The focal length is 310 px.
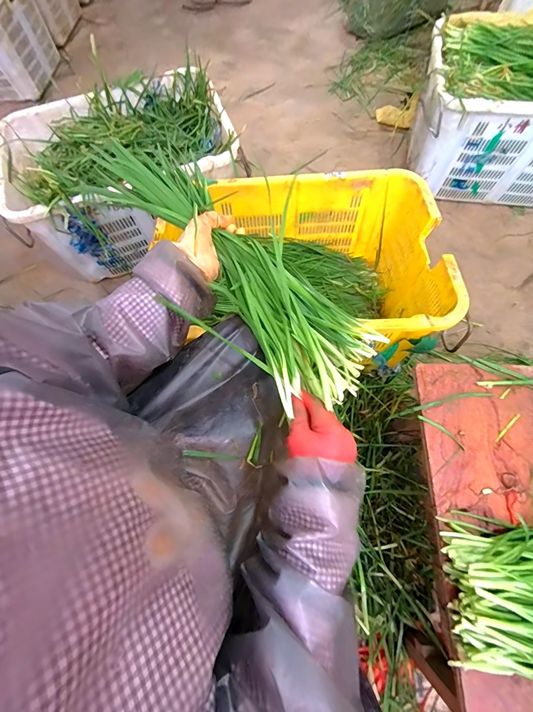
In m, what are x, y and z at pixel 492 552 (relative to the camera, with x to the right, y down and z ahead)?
(0.307, 0.266, 0.417)

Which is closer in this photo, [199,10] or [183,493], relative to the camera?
[183,493]

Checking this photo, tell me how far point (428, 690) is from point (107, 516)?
0.877 metres

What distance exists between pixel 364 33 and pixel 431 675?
2.702 m

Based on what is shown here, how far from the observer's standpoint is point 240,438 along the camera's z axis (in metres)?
0.479

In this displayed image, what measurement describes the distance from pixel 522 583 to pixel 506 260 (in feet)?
3.740

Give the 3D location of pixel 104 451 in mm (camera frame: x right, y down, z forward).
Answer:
(-134, 79, 254)

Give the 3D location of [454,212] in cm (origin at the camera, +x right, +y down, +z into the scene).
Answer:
(76.4, -58.2, 125.1)

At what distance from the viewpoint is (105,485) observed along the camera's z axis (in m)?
0.235

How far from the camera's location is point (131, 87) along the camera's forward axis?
3.289ft

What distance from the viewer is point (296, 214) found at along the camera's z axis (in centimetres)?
90.8

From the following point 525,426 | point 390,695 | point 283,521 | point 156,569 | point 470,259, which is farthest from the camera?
point 470,259

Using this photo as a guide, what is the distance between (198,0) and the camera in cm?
189.8

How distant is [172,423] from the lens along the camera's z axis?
433 millimetres

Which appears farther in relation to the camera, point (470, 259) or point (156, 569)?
point (470, 259)

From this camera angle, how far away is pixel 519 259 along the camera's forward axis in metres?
1.142

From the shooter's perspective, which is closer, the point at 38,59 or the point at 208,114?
the point at 208,114

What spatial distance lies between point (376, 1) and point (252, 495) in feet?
7.906

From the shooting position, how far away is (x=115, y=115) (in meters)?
1.014

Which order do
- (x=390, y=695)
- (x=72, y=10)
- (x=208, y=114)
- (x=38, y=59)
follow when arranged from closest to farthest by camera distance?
(x=390, y=695), (x=208, y=114), (x=38, y=59), (x=72, y=10)

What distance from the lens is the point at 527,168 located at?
1.082 m

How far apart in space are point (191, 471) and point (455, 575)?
1.288ft

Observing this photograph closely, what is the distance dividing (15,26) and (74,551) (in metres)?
2.162
